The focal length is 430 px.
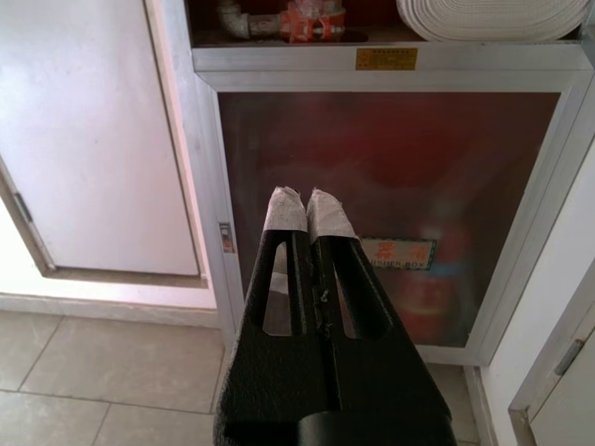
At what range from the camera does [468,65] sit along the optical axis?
0.686 meters

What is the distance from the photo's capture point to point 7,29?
2.987ft

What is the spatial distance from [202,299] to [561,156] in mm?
1035

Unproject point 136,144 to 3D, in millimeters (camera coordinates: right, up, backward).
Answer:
(-408, 198, -1075)

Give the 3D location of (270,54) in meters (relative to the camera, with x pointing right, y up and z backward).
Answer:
(-0.044, 0.270, -0.695)

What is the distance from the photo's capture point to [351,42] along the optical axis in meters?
0.699

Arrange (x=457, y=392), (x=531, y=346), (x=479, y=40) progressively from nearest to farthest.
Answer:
(x=479, y=40)
(x=531, y=346)
(x=457, y=392)

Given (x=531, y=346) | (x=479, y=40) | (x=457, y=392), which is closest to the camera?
(x=479, y=40)

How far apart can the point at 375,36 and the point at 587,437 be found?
0.783 meters

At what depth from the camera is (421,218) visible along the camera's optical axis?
0.883 m

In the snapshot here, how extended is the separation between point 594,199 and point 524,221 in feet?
0.453

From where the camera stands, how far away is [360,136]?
779mm

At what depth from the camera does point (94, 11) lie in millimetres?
879

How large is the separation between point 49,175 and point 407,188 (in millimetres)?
945

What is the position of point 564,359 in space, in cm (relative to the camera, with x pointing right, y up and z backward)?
(49.7, -25.5, -84.6)

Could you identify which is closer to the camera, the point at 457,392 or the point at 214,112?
the point at 214,112

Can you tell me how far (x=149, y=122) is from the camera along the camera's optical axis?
103.2 centimetres

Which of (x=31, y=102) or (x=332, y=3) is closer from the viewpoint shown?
(x=332, y=3)

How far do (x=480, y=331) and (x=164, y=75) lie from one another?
3.123 feet

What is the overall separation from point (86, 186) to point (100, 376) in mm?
596

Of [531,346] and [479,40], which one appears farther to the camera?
[531,346]

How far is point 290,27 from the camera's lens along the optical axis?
727 mm

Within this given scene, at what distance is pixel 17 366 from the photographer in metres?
1.333
